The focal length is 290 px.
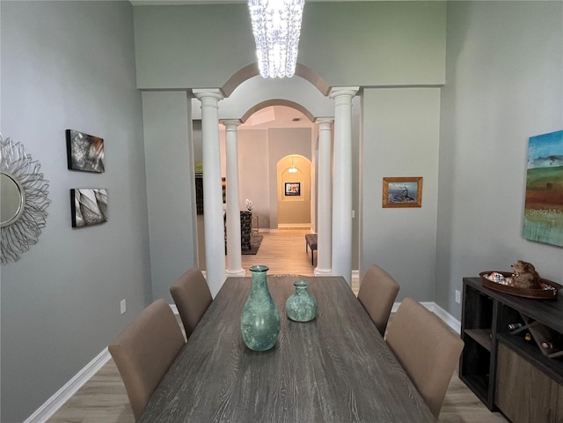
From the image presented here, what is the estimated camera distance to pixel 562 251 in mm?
1655

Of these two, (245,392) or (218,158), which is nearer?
(245,392)

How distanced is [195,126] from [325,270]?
3.02m

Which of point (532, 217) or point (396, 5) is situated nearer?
point (532, 217)

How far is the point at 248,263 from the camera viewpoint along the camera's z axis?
5598mm

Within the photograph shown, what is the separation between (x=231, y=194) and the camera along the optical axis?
172 inches

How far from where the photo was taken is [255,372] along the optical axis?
104 centimetres

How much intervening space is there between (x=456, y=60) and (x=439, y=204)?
55.3 inches

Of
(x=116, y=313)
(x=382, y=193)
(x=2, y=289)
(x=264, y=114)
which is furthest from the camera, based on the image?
(x=264, y=114)

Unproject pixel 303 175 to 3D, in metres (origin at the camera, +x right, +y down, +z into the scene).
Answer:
(0.83, -1.38, 11.02)

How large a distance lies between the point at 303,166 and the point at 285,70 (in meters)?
9.04

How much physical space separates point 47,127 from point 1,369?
1397 millimetres

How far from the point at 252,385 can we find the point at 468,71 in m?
2.98

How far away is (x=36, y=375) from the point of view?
169 cm

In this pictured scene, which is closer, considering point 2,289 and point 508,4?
point 2,289

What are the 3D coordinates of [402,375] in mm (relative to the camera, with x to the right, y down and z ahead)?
(431, 584, 1016)

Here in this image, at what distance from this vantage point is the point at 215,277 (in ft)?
10.6

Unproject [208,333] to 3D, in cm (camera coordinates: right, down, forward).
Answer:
(-34, 57, 132)

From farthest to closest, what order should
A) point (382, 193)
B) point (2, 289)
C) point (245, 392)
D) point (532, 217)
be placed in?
point (382, 193), point (532, 217), point (2, 289), point (245, 392)

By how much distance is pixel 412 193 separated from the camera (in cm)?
306

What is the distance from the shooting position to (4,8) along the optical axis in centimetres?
153

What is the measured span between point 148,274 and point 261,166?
22.6 ft

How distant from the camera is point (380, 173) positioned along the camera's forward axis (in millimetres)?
3053
